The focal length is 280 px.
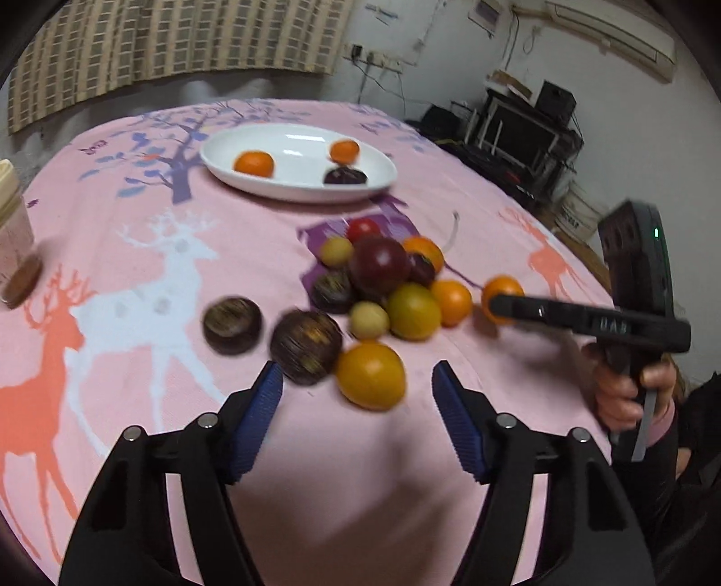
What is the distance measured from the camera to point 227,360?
0.487 ft

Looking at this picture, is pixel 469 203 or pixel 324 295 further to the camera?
pixel 469 203

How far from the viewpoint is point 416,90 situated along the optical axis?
1.160 meters

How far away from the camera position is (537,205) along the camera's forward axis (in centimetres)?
101.2

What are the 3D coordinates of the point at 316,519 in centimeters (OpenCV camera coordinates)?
(-1.9, 10.7, 10.1)

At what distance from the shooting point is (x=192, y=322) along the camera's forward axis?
158mm

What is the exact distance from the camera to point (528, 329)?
23.1cm

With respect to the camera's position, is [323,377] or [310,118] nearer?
[323,377]

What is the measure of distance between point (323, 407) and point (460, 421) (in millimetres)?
85

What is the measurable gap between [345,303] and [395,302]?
0.111 feet

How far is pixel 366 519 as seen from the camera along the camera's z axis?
0.346 ft

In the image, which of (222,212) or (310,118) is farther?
(310,118)

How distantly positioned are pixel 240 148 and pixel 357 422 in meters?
0.376

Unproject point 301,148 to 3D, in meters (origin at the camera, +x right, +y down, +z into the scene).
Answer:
(-0.085, -0.229, 0.380)

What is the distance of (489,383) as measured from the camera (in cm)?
17.9

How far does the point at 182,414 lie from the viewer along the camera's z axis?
118 mm

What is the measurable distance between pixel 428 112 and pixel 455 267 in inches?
50.41
